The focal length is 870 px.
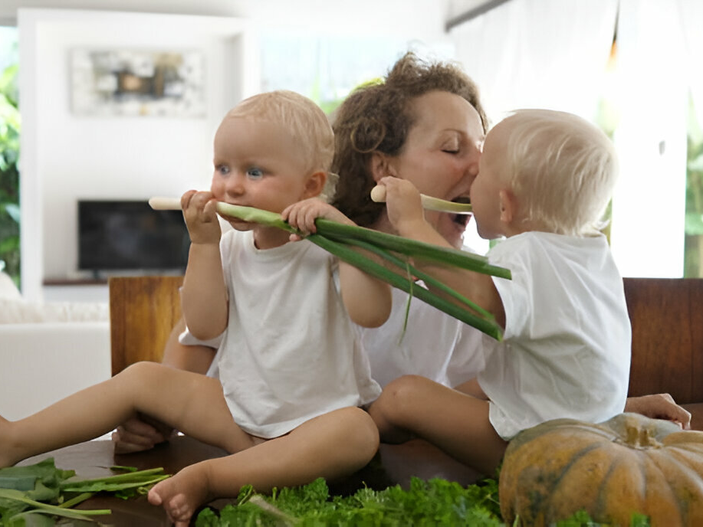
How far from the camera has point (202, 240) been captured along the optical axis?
3.81 ft

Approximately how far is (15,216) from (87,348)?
514cm

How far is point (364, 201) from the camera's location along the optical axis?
58.8 inches

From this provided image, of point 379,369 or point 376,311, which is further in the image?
point 379,369

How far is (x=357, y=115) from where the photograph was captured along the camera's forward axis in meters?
1.51

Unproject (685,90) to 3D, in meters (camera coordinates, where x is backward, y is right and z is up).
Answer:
(-4.70, 1.77, 0.92)

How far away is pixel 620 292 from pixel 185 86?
7029 mm

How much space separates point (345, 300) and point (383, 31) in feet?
22.5

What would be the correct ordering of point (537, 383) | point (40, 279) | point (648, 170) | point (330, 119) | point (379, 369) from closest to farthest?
point (537, 383), point (379, 369), point (330, 119), point (648, 170), point (40, 279)

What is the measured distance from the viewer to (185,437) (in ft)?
4.38

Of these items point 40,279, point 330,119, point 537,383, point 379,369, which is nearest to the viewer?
point 537,383

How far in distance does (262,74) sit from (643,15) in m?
3.74

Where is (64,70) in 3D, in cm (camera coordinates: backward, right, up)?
(-753, -250, 169)

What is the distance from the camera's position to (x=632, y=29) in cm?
507

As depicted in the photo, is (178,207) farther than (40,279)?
No

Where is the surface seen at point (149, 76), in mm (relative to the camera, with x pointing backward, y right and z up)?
(-7646, -1777, 1652)

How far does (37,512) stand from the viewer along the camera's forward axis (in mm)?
900

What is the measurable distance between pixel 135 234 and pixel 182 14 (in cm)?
193

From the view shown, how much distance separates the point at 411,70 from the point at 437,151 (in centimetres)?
23

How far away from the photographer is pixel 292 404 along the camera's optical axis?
3.74 feet

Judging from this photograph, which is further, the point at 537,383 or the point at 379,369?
the point at 379,369

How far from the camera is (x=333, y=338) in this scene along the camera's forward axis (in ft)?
3.89

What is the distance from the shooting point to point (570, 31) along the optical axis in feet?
18.4
